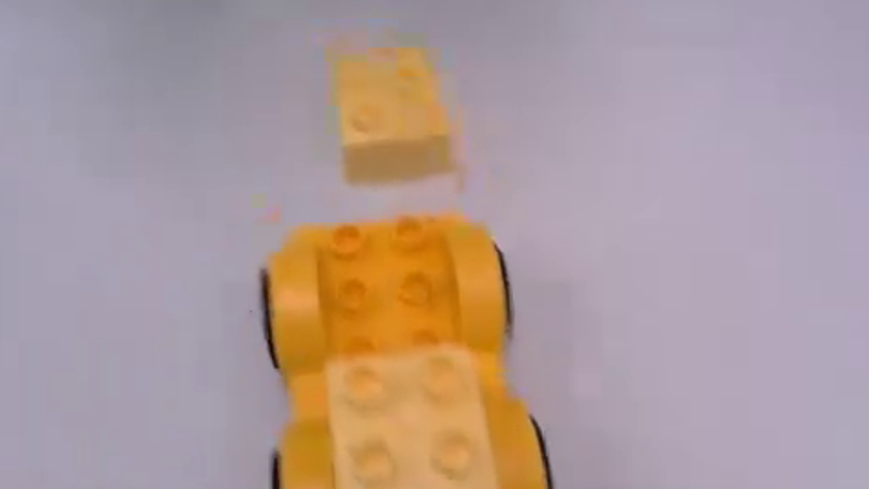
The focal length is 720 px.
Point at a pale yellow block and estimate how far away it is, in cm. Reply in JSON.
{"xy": [409, 424], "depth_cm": 14.9}
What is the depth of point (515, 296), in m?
0.207
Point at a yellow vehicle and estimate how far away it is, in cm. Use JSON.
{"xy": [413, 484], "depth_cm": 14.3}
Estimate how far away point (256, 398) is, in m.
0.190
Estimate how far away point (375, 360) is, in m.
0.156
